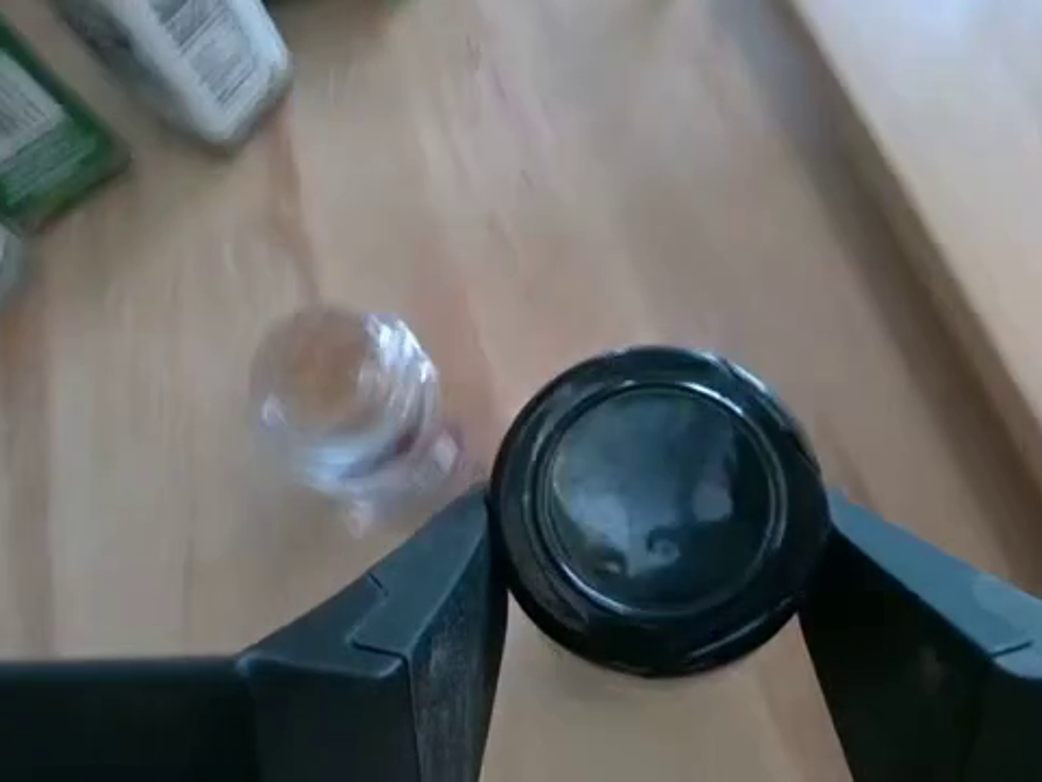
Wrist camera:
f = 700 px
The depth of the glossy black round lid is 87 mm.
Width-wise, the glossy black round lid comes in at 41 mm.
